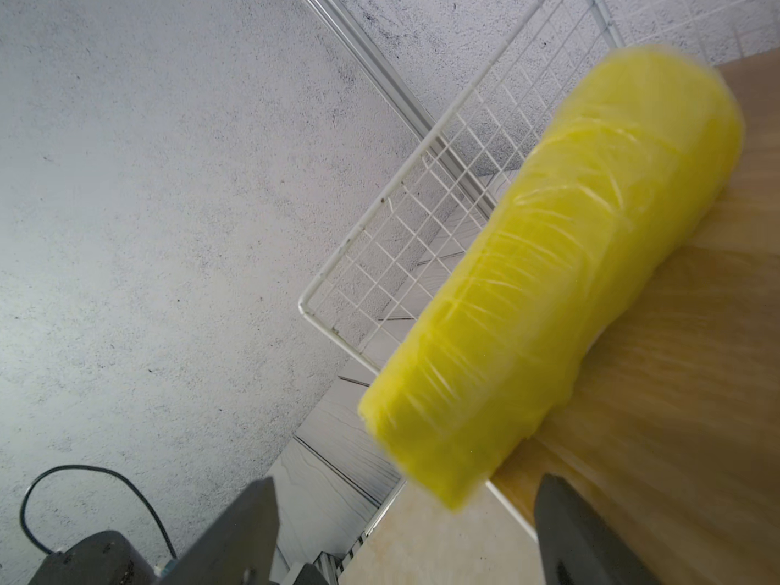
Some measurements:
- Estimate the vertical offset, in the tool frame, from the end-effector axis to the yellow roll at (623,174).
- 2.6 in up
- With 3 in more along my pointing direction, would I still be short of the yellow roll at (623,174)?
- no
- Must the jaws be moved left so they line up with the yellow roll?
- no
